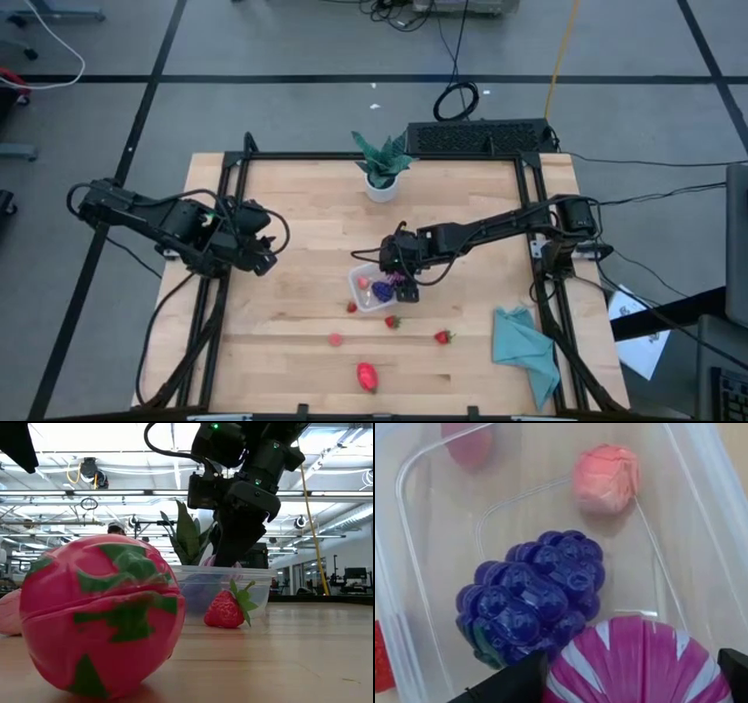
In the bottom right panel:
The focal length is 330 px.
[request] How far am I from the peach-pink fruit near 606,479, measured at the fingertips?
1: 36 mm 2: 151 mm 3: 74 mm
[reply] 3: 74 mm
